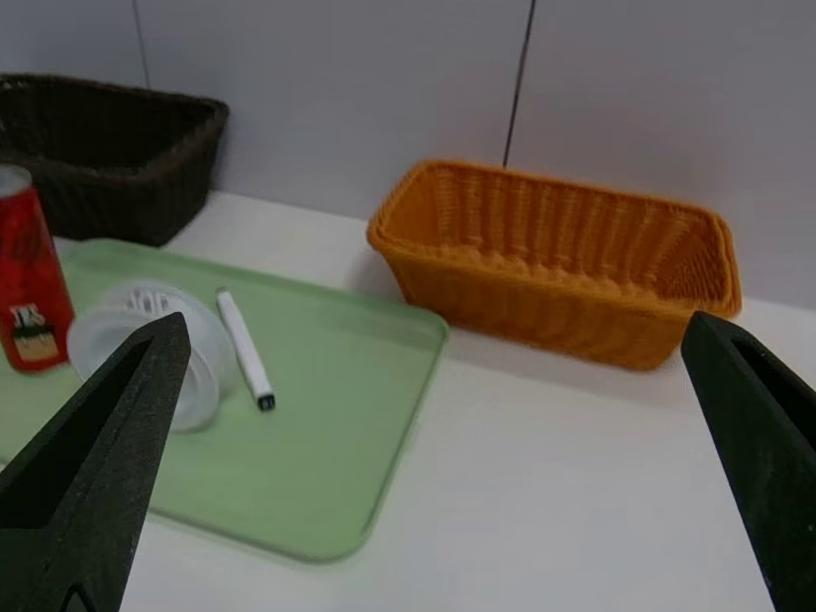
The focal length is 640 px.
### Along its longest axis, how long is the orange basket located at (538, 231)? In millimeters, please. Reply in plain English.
At its longest, the orange basket located at (538, 231) measures roughly 289 millimeters.

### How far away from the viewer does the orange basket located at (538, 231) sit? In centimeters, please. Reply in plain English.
From where the picture was taken, the orange basket located at (538, 231) is about 63.6 centimeters away.

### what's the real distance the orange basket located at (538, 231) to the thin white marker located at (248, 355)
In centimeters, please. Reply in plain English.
The Euclidean distance from the orange basket located at (538, 231) to the thin white marker located at (248, 355) measures 31.8 centimeters.

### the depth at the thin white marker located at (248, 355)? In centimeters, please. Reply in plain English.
From the viewpoint of this photo, the thin white marker located at (248, 355) is 50.3 centimeters away.

